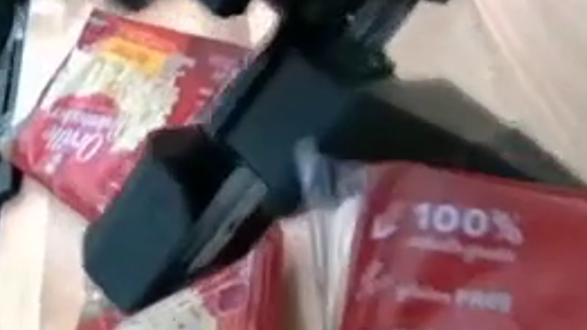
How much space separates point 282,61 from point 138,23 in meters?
0.289

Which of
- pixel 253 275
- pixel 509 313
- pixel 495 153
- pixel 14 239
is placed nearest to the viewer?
pixel 509 313

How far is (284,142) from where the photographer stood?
136 mm

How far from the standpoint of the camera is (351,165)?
131 mm

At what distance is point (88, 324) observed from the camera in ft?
0.943

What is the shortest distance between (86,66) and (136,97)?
0.060 m

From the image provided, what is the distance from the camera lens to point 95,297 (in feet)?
0.966

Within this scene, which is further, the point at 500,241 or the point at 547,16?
the point at 547,16

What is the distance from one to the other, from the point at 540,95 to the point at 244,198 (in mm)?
126

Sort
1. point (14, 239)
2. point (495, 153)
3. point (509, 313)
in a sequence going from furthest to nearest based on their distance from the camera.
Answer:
point (14, 239) > point (495, 153) > point (509, 313)

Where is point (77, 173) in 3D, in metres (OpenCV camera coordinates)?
(-0.107, 0.005, 0.358)

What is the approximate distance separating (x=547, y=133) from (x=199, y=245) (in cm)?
12.8

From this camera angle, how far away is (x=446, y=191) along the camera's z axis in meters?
0.127

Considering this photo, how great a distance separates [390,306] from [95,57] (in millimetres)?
324

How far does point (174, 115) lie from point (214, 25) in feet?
0.206

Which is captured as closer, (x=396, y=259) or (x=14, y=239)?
(x=396, y=259)

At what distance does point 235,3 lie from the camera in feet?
0.426

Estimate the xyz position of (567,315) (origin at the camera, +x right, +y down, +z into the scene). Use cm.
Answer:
(4.5, 2.5, 12.1)

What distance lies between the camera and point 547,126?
0.755ft

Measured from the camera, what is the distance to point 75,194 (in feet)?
1.153

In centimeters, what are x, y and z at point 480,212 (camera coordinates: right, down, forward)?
(3.2, 0.8, 12.6)

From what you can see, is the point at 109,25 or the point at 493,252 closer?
the point at 493,252

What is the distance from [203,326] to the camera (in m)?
0.247
